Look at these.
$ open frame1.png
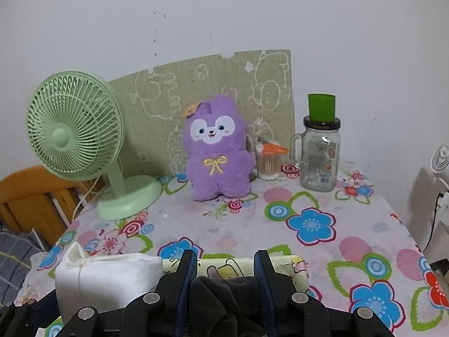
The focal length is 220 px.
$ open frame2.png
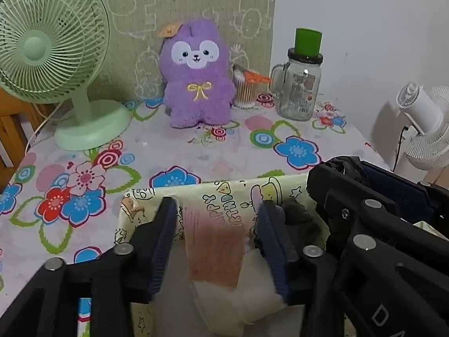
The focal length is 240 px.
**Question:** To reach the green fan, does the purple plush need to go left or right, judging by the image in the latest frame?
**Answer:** Left.

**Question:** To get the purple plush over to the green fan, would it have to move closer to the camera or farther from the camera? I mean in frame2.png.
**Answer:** Closer.

